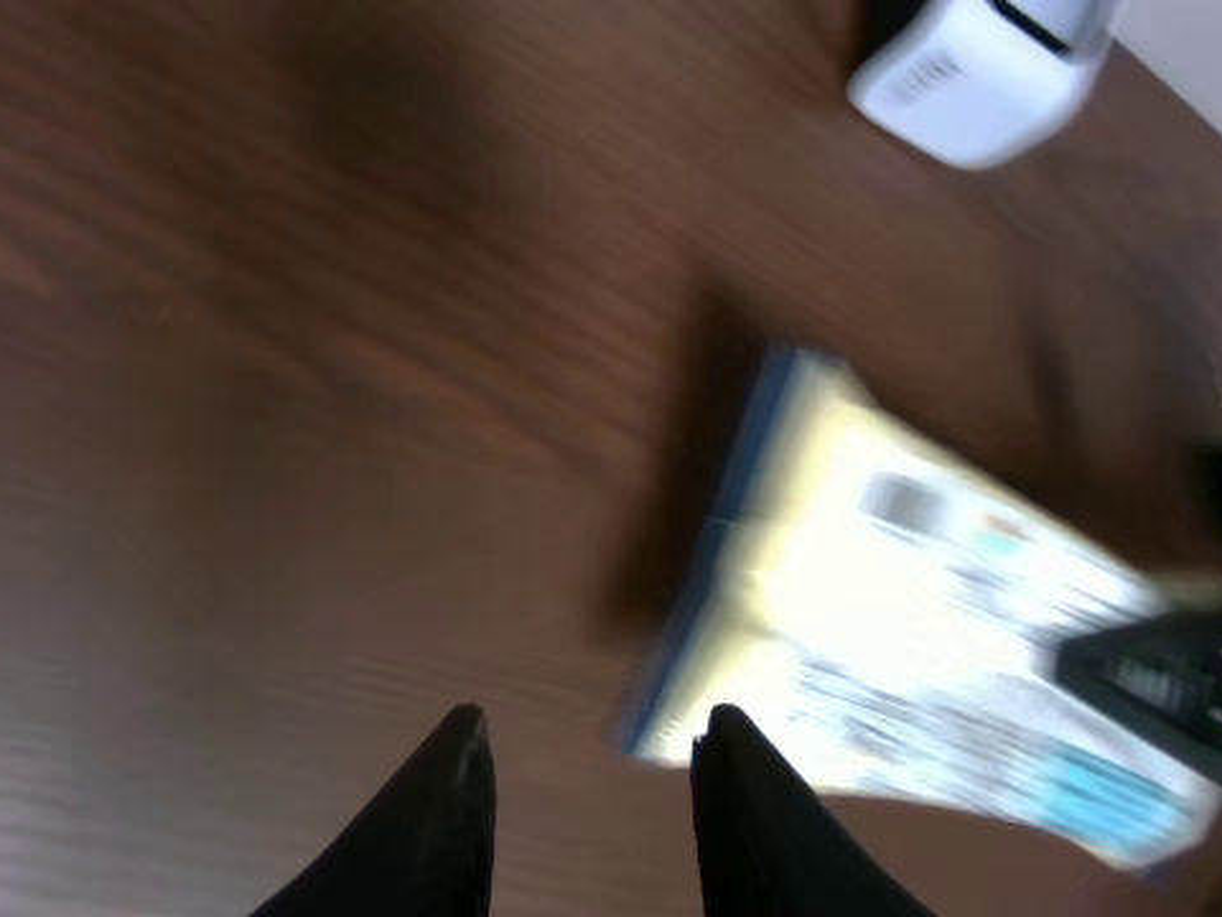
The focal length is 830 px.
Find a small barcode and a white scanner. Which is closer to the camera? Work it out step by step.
Small barcode: at (899, 500), depth ≈ 26.7 cm
White scanner: at (973, 80), depth ≈ 34.8 cm
Depths: 26.7 < 34.8
Closer to the camera: small barcode
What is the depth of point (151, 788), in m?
0.234
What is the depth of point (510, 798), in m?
0.284
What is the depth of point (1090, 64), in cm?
35.0
